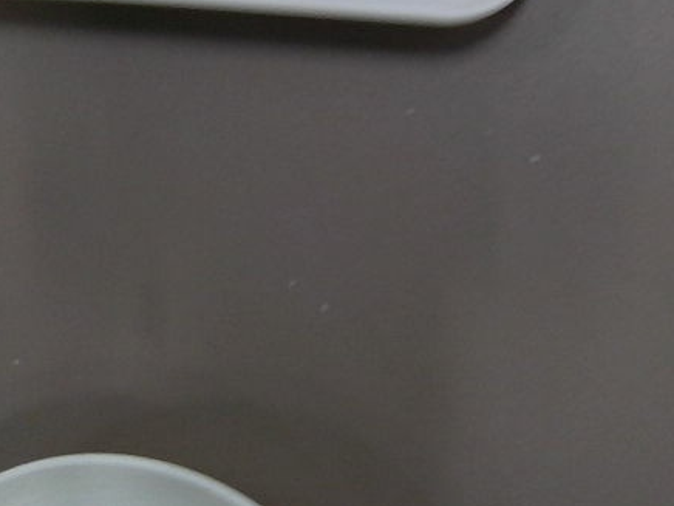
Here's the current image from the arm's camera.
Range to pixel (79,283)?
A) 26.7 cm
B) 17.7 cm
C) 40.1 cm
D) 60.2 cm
A
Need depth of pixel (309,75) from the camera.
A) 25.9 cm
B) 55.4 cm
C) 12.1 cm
A
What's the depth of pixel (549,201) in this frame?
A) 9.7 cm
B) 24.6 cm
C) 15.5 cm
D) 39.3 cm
B
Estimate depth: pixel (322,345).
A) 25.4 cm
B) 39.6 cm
A
